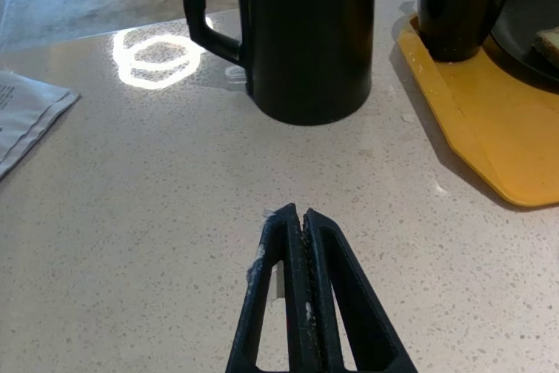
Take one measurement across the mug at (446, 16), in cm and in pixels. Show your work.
Real span ≈ 7.9 cm
Endpoints: (418, 16), (497, 16)
Span in the image = 497 - 418 = 79 px
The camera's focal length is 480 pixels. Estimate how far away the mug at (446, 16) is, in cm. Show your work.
Depth = focal length * real span / span in the image = 480 * 7.9 / 79 = 48.0 cm
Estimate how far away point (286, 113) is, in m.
0.518
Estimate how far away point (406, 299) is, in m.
0.394
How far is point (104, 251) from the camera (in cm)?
46.2
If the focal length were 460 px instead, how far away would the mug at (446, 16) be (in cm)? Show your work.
Depth = focal length * real span / span in the image = 460 * 7.9 / 79 = 46.0 cm
